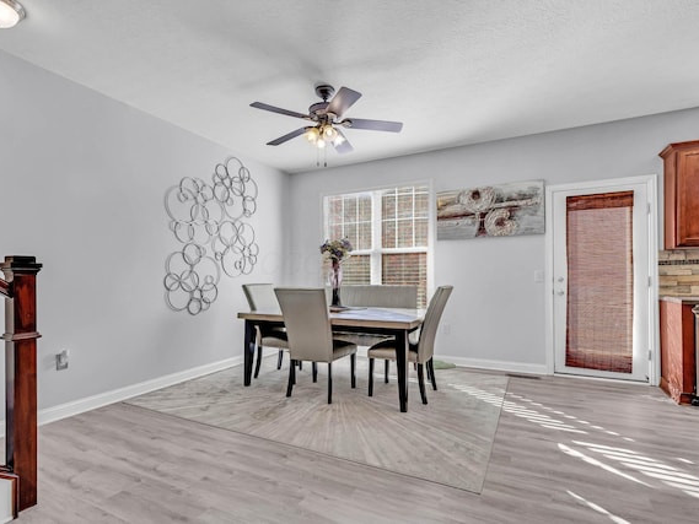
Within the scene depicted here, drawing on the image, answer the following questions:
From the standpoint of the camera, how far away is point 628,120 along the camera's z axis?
3.81 metres

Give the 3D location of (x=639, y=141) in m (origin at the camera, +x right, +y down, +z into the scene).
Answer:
(2.75, -1.14, 3.77)

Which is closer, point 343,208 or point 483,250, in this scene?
point 483,250

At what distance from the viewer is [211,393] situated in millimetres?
3433

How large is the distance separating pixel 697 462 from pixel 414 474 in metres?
1.61

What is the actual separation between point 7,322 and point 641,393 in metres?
4.57

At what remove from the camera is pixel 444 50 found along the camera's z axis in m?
2.61

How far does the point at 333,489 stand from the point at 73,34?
3.07 meters

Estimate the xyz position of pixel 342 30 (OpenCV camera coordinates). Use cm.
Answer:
(-5, -141, 236)

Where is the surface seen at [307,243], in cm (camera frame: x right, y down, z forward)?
(-60, -26, 553)

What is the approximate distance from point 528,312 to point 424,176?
197cm

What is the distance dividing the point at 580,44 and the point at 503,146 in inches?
71.4

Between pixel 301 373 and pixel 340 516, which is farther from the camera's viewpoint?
pixel 301 373

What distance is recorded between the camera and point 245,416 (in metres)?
2.88

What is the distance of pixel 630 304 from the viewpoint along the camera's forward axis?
384cm

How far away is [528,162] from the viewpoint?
13.9 feet

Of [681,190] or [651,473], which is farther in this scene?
[681,190]

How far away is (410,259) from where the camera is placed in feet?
16.2

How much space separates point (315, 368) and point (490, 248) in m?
2.34

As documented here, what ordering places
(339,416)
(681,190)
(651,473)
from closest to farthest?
1. (651,473)
2. (339,416)
3. (681,190)

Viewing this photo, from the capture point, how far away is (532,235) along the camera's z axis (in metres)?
4.20

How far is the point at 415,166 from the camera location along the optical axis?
4837mm

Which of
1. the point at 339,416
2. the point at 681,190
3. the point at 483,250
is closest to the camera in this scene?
the point at 339,416
